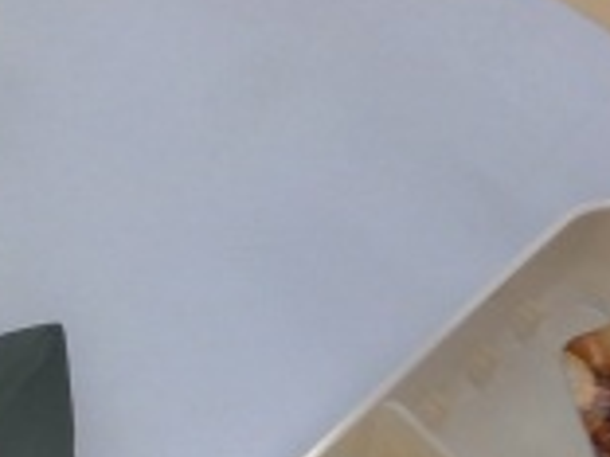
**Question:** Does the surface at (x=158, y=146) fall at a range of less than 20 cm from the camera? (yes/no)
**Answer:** No.

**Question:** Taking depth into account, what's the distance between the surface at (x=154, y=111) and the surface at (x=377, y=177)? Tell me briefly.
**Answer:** Close to 9.6 cm.

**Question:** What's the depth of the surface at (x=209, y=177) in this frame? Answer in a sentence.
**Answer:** It's roughly 34.0 cm from the lens.

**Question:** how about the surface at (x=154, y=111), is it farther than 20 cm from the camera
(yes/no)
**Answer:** Yes.

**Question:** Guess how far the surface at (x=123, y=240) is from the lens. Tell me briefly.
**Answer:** Close to 32.3 cm.

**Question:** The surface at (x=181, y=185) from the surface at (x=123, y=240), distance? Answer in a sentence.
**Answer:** I'd say 3.2 cm.

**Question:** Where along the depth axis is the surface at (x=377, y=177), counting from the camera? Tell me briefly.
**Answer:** Depth: 34.1 cm.

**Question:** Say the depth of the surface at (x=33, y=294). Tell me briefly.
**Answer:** Looks like 30.9 cm.

